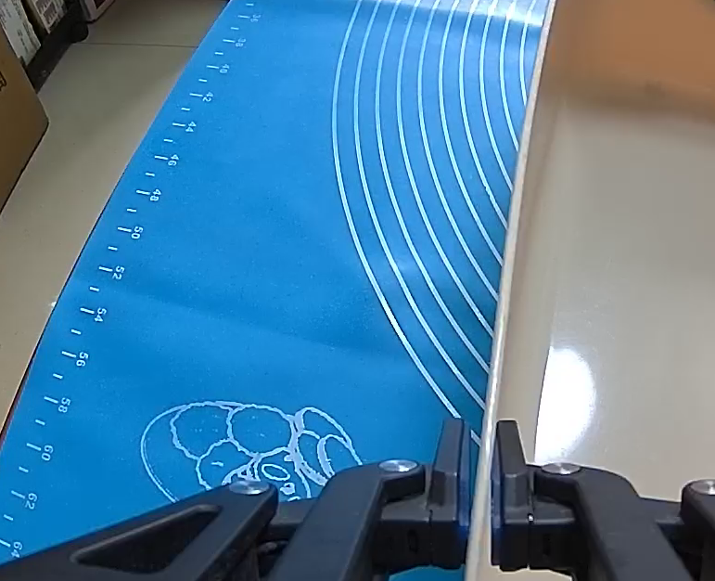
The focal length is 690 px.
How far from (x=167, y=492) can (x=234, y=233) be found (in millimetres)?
107

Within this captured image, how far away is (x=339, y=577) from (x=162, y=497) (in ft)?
0.59

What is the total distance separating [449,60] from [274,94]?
0.09 metres

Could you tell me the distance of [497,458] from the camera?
10.5 cm

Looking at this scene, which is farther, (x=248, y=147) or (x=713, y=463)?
(x=248, y=147)

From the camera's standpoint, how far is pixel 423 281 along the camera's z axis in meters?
0.26

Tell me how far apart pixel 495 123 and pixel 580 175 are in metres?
0.05

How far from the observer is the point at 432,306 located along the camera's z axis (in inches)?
10.15

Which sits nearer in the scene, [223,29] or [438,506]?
[438,506]

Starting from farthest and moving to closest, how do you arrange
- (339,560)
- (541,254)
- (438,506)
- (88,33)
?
1. (88,33)
2. (541,254)
3. (438,506)
4. (339,560)

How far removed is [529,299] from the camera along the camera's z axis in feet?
0.82

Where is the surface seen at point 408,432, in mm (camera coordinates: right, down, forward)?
(17, 49, 235)

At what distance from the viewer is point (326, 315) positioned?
25.9 centimetres

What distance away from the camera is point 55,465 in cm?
23.7

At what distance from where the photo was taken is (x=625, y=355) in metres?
0.24

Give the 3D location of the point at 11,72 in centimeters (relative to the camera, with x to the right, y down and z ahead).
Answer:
(-47.4, -27.8, 81.3)

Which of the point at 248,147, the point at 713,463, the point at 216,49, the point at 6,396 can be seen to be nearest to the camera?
the point at 713,463

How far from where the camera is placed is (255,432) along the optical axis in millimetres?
239

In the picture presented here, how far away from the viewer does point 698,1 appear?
0.825ft

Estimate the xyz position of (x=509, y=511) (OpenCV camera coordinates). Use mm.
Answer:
(20, 31, 91)

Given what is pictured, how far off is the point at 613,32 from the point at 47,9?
3.116 ft

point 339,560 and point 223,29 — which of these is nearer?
point 339,560

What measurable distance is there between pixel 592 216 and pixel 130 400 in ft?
0.64
